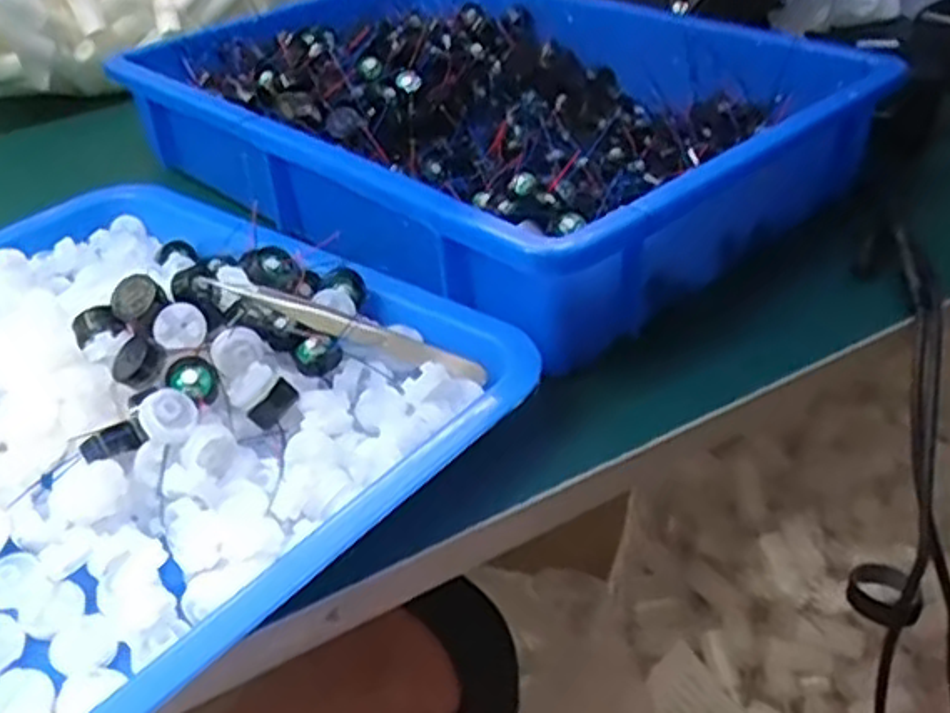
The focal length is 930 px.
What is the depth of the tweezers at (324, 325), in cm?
39.9
